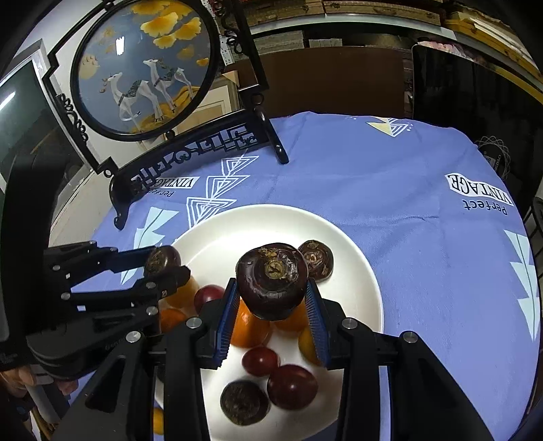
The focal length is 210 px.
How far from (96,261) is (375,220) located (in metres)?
0.293

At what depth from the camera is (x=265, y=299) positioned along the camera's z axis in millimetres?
104

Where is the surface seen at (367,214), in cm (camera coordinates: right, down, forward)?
(11.8, -2.1, 24.0)

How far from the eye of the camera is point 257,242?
0.245 metres

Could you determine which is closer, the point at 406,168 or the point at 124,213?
the point at 406,168

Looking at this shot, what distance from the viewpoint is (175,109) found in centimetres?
29.9

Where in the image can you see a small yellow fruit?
(157, 421)

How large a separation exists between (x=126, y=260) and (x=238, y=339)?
0.120 m

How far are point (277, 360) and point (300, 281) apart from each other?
88 millimetres

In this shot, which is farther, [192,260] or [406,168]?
[406,168]

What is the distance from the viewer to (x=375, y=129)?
0.356 m

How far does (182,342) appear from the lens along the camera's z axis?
63mm

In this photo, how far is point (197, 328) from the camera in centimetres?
7.2

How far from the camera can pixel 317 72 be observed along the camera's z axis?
73.7 centimetres

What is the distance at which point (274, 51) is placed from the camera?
723 millimetres

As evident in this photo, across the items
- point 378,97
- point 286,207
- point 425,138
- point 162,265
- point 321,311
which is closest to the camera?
point 321,311

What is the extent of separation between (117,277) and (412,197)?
1.569ft

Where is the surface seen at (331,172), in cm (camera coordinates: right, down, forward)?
(9.0, -9.0, 30.5)
